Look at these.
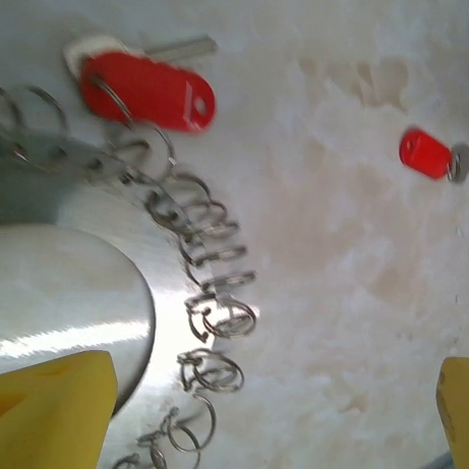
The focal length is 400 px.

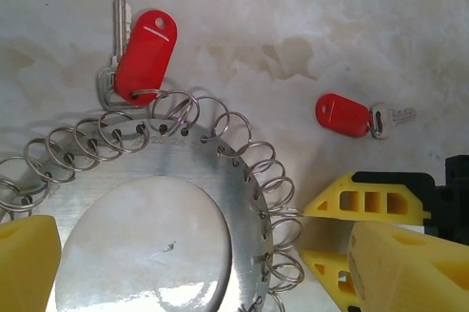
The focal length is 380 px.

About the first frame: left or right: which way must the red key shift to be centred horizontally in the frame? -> right
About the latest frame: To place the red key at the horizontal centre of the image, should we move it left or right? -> right
